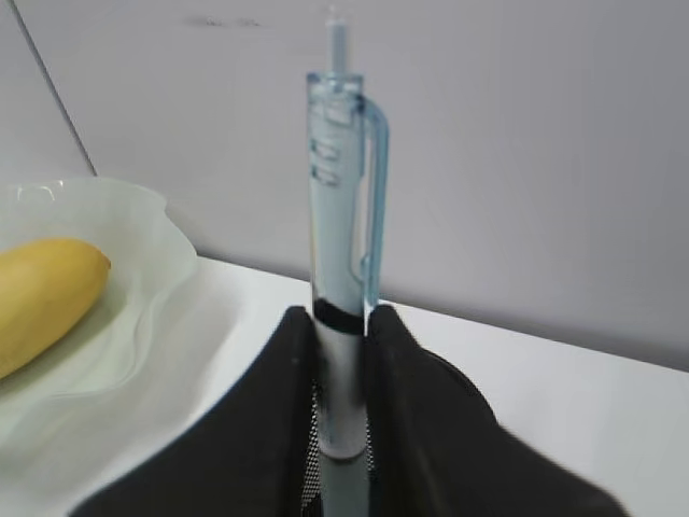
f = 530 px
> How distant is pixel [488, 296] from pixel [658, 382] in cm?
9 cm
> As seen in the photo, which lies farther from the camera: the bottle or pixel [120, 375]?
not in this picture
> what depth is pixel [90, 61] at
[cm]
29 cm
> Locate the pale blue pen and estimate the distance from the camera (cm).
[342, 194], 10 cm
